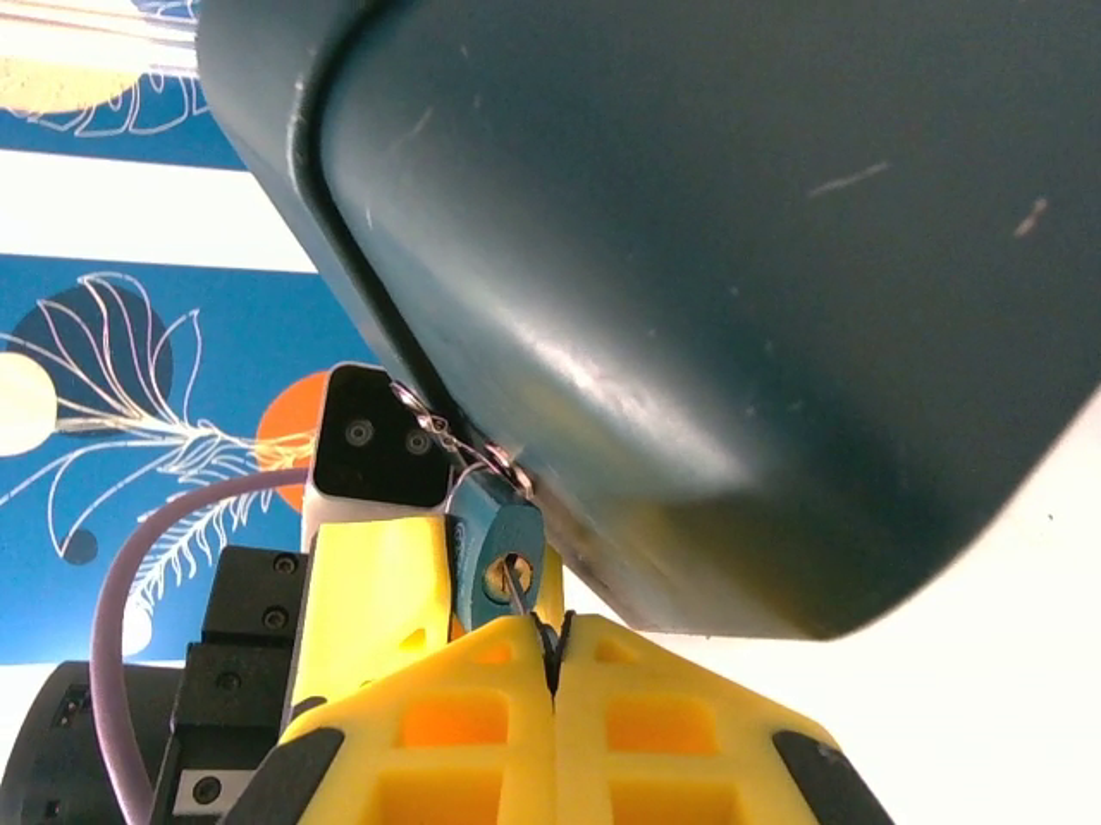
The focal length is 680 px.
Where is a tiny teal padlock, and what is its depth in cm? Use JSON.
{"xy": [494, 523], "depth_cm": 10.8}
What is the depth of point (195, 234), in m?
0.717
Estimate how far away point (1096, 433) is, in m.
0.149
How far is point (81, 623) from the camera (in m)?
0.668
